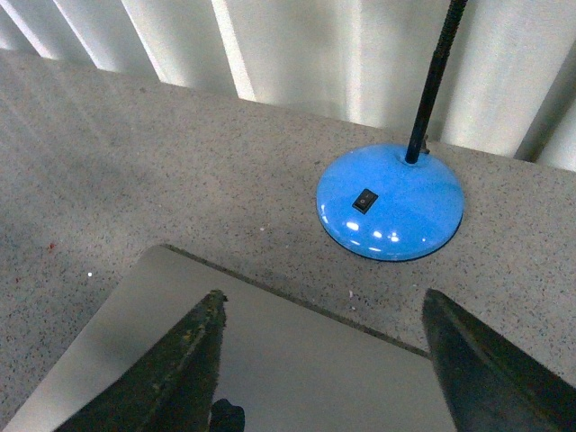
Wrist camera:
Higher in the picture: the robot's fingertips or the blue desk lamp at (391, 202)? The blue desk lamp at (391, 202).
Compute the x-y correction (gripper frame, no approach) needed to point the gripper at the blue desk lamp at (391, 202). 8.3 cm right; 7.7 cm down.
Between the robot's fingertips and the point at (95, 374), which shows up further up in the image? The robot's fingertips.
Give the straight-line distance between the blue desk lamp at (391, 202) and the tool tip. Approximately 24.0 cm.
